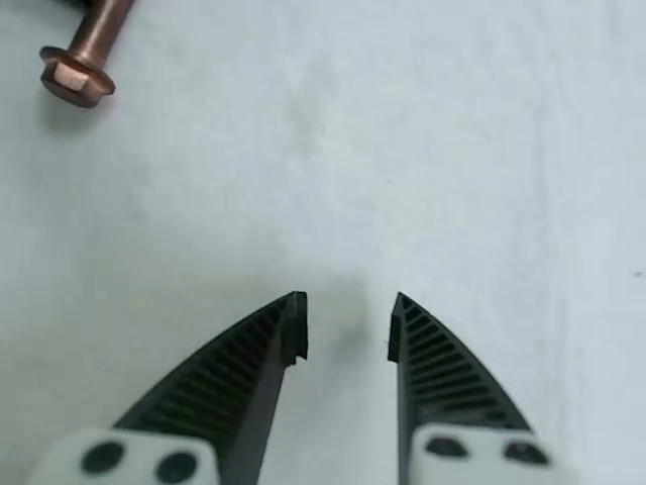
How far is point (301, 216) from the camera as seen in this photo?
146mm

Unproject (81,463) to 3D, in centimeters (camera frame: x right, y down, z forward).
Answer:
(-3.9, 3.4, 7.0)

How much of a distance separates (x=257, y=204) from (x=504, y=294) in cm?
8.7

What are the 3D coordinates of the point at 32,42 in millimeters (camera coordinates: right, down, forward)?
(-91, -61, 138)

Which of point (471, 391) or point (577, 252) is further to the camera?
point (577, 252)

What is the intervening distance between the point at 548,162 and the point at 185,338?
0.14 m

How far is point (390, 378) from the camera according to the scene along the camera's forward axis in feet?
0.49

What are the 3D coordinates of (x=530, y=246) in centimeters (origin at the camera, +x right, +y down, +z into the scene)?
(6.8, 0.1, 15.7)

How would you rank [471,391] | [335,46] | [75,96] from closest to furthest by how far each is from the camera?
[471,391] < [75,96] < [335,46]

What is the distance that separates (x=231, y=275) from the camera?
0.14m

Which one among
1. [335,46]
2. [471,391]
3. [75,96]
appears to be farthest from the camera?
[335,46]

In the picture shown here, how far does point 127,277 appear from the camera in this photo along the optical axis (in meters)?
0.14

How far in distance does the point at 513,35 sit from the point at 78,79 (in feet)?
0.46

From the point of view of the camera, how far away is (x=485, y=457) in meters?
0.07

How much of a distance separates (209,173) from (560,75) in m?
0.13

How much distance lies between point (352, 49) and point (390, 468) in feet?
0.45

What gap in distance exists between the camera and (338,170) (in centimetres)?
15.1

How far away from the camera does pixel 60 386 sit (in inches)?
5.37

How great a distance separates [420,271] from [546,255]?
0.148ft

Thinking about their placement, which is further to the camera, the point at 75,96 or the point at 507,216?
the point at 507,216

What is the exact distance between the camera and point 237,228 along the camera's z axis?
14.6cm

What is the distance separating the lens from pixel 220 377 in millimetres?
99

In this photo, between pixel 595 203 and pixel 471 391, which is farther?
pixel 595 203
